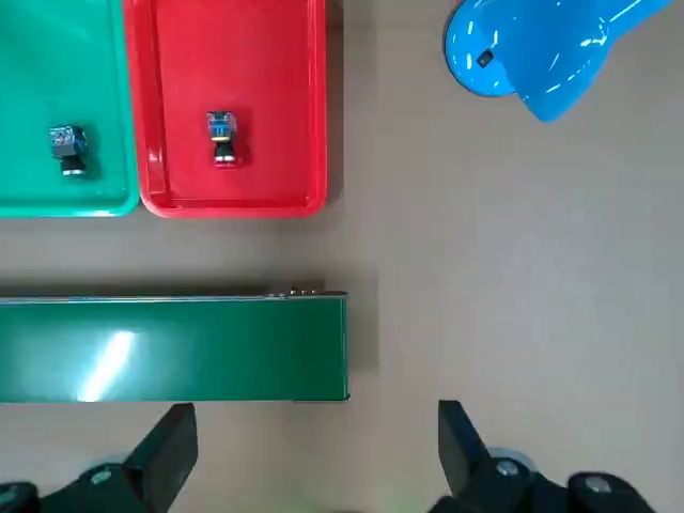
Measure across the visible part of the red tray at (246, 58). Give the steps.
Physical size ~ 25.8 cm
Edge pixels: (135, 109), (325, 107)
Size in pixels = sqrt((325 - 135)**2 + (109 - 107)**2) = 190 px
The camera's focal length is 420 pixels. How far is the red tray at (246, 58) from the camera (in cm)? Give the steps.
Distance = focal length * physical size / size in pixels = 420 * 25.8 / 190 = 57.0 cm
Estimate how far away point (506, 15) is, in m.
0.293
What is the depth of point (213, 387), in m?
0.589
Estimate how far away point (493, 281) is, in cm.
62.9
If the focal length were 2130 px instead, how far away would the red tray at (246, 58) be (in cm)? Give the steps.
Distance = focal length * physical size / size in pixels = 2130 * 25.8 / 190 = 289.2 cm
